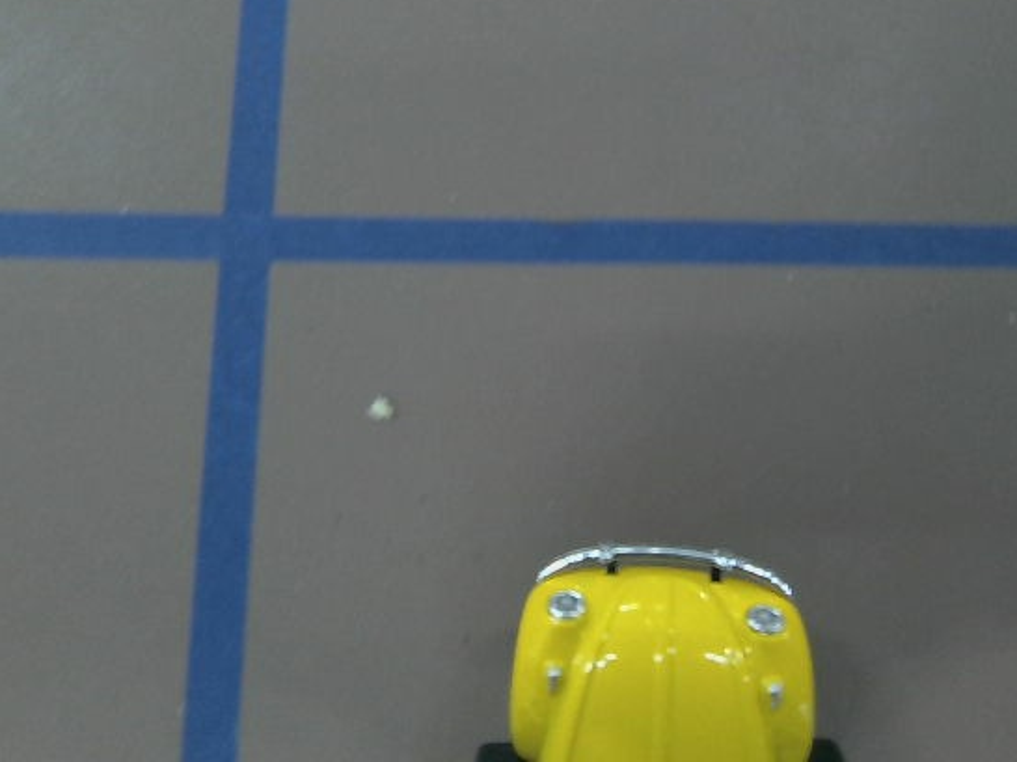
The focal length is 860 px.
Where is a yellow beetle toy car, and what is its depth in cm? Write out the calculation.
Pixel: (660, 654)
Opposite edges: (515, 653), (809, 653)
Span in the image = 809 - 515 = 294 px
Physical span ≈ 4.5 cm
Depth = focal length × physical span / span in the image = 860 × 4.5 / 294 = 13.2 cm
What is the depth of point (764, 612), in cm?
13.3
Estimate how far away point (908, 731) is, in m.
0.171
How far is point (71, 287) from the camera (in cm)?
17.7
